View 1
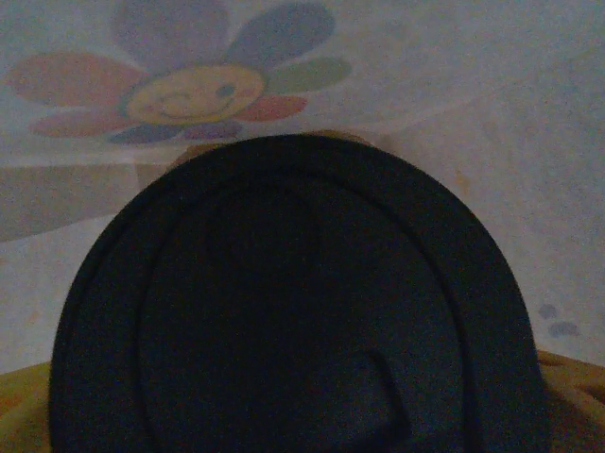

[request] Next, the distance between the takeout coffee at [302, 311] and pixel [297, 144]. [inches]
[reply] Approx. 1.3 inches
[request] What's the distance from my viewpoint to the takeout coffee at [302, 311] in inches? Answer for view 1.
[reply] Approx. 2.7 inches
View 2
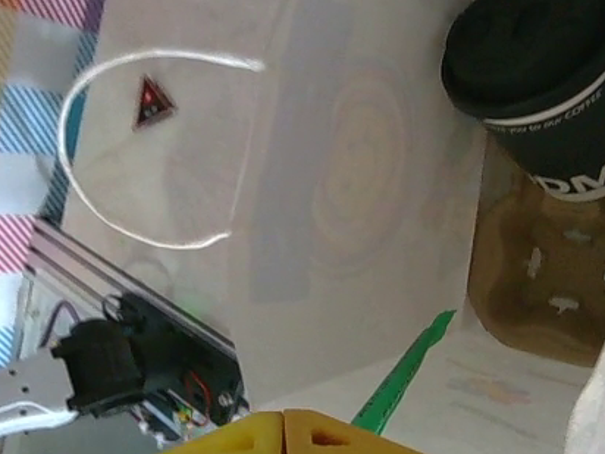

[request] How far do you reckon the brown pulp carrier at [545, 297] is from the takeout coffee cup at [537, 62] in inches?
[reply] Approx. 7.8 inches
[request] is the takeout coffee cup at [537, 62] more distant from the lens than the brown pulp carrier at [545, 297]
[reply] No
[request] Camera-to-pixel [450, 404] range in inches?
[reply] Approx. 10.2 inches
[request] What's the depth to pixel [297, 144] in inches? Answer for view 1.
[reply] Approx. 2.9 inches
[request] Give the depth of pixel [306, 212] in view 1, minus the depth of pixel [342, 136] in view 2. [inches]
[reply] -7.8 inches
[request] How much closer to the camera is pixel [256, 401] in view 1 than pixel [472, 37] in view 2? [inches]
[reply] 9.3 inches
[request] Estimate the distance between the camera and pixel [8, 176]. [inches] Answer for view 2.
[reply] Approx. 29.0 inches
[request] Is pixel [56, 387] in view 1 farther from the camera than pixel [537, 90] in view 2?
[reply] No
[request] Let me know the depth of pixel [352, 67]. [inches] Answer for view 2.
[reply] Approx. 10.4 inches
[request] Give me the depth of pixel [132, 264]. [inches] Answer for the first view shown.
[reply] Approx. 2.8 inches
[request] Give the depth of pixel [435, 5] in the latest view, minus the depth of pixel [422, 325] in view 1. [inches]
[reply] 9.4 inches
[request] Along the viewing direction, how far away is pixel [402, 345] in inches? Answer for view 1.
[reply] Approx. 2.6 inches
